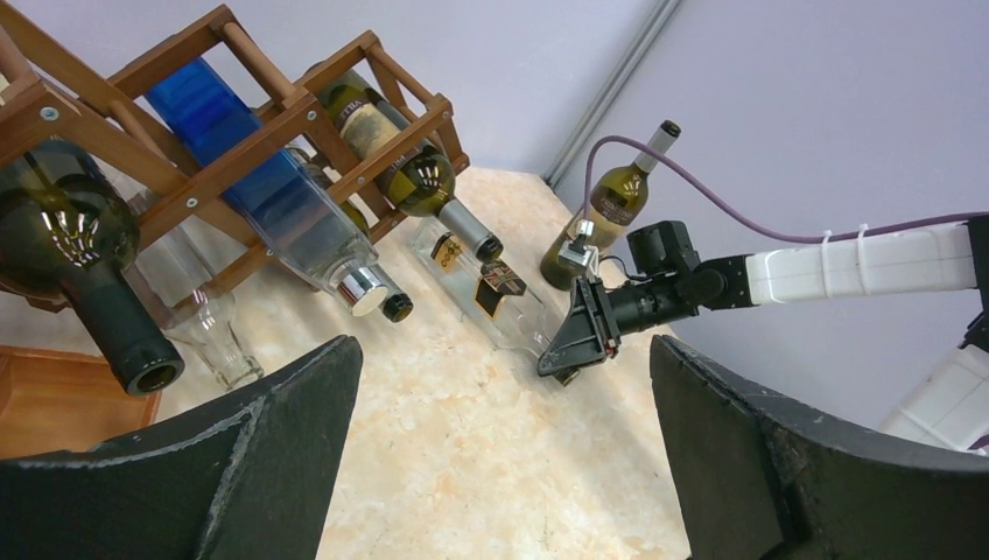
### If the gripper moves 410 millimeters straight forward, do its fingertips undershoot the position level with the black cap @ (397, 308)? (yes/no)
no

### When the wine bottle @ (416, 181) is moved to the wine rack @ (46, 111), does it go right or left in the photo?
left

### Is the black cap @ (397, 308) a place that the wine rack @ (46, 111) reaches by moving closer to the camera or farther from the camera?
farther

